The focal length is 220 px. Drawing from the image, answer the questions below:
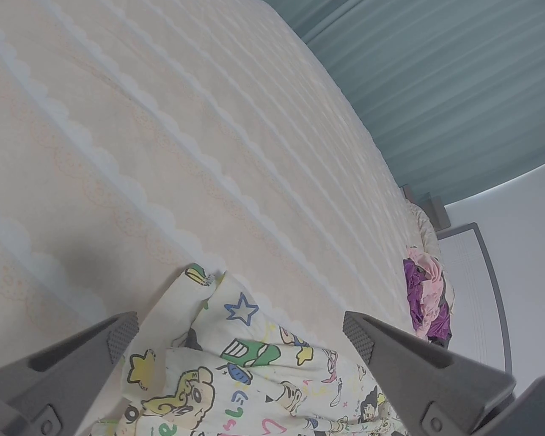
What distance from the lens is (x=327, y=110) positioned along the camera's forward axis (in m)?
0.624

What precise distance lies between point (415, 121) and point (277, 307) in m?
1.695

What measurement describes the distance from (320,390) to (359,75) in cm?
156.6

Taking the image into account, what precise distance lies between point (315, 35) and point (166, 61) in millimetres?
1326

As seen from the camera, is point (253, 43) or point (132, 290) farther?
point (253, 43)

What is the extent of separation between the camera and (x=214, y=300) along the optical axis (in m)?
0.150

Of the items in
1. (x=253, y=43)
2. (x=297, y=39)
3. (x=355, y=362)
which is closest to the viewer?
(x=355, y=362)

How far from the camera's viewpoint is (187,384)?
0.335 feet

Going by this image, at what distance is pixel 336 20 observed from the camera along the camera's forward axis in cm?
99.3

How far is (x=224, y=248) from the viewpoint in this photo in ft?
0.599

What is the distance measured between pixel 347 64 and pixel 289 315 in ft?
4.916

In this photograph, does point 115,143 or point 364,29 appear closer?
point 115,143

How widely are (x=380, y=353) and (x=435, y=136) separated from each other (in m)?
1.864

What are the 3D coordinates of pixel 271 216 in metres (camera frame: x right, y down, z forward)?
(-0.001, -0.002, 0.248)

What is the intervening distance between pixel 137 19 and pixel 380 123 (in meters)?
1.605

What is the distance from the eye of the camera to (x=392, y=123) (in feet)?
4.597

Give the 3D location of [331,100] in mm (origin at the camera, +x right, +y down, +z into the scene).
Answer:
(219, -413, 723)

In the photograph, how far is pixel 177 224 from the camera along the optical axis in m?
0.157

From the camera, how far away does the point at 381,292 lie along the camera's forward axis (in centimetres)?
46.1

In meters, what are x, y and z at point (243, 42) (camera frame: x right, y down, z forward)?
(-0.049, -0.365, 0.377)

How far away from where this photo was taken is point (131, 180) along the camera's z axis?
0.137m

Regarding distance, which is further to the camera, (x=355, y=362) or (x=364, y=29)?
(x=364, y=29)

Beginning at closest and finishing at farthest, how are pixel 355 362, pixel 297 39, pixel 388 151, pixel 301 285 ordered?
pixel 301 285 < pixel 355 362 < pixel 297 39 < pixel 388 151
